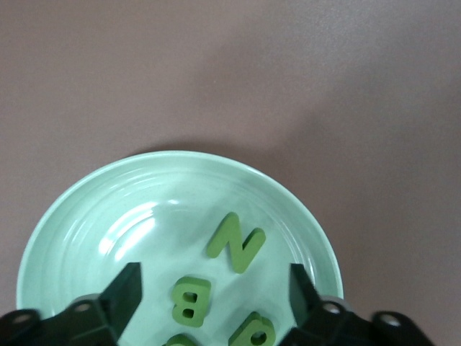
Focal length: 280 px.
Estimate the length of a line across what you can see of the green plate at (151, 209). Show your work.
Actual span: about 17.9 cm
Edge pixels: (26, 248), (331, 248)
Span in the image = 331 - 26 = 305 px
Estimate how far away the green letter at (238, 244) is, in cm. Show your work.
Actual span: about 3.1 cm
Edge pixels: (215, 230), (255, 255)
Span in the image = sqrt((255 - 215)^2 + (255 - 230)^2) = 47 px
Distance from the camera = focal length * actual span / span in the image = 280 * 3.1 / 47 = 18.5 cm
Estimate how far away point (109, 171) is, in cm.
15.9
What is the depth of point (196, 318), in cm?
18.7
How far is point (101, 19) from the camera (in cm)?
17.1
